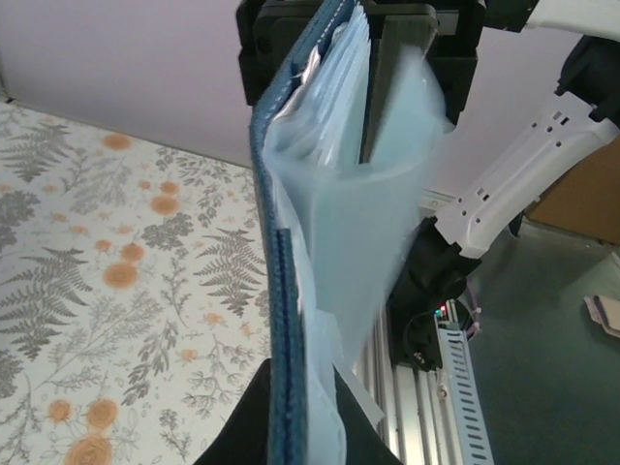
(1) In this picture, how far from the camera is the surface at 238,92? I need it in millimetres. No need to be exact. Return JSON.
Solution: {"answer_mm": 738}
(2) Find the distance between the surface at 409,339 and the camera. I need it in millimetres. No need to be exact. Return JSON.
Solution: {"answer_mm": 561}
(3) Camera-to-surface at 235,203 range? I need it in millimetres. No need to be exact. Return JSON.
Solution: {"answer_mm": 679}
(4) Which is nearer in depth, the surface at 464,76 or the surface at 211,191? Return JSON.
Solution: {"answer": "surface at 464,76"}
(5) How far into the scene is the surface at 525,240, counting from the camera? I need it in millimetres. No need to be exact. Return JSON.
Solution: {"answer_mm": 836}
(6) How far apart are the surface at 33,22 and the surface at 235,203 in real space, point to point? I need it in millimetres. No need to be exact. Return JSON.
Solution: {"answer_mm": 456}
